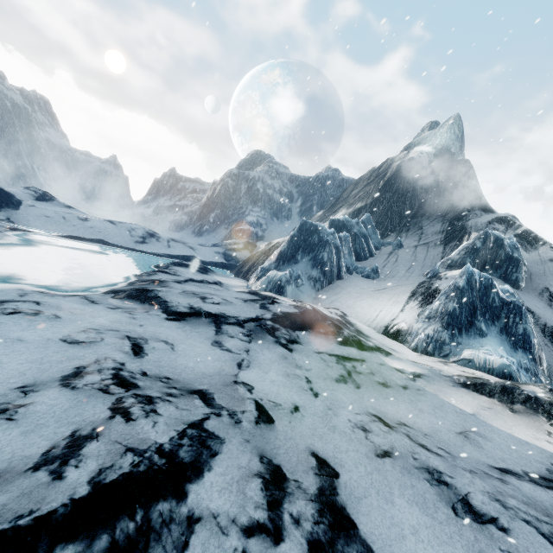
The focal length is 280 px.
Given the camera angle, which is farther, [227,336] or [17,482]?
[227,336]

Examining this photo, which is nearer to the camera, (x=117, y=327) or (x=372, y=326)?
(x=117, y=327)

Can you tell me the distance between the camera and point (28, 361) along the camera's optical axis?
5250mm

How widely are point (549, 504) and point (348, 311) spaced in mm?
15684

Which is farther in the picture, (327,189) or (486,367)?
(327,189)

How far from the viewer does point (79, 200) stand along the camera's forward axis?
75.2 meters

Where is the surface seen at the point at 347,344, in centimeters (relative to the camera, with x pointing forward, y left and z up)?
(1156, -298, -284)

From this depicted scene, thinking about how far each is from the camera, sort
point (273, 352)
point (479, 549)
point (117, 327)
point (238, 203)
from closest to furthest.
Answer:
point (479, 549) < point (117, 327) < point (273, 352) < point (238, 203)

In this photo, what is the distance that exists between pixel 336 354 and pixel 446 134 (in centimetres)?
5234

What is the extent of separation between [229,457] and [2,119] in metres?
91.3

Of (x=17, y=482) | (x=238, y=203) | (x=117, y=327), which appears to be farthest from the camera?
(x=238, y=203)

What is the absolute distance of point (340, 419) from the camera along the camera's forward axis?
6.22 m

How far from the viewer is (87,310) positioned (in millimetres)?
8836

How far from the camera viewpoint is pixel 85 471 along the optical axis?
2992 mm

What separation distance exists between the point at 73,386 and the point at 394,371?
9759mm

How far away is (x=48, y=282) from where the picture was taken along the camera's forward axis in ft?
42.3

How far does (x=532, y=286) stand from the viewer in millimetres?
23047

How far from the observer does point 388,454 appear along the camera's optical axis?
17.7 feet

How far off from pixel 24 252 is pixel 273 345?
712 inches

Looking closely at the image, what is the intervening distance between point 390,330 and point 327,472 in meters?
14.5

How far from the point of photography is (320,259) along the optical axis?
25203 millimetres

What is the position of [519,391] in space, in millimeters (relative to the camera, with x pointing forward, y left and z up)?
(9766, -8591, -4074)

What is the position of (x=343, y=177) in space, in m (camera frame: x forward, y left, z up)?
(74.44, -18.03, 26.63)
